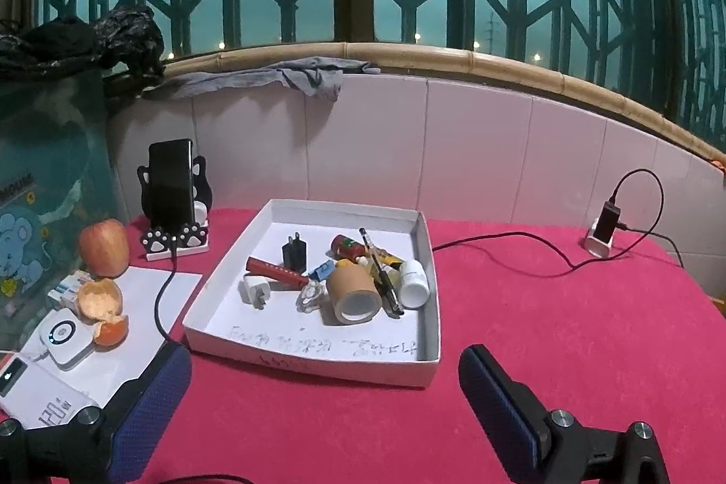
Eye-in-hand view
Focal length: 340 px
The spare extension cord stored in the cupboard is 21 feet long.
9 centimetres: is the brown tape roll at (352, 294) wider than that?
No
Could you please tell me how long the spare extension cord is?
21 feet
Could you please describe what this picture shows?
Two dark gripper arms reach over a cloth-covered table holding a box of small odds and ends, with a phone on a stand, some fruit and charging cables around it.
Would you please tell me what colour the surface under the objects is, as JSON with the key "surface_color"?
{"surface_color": "pinkish red"}
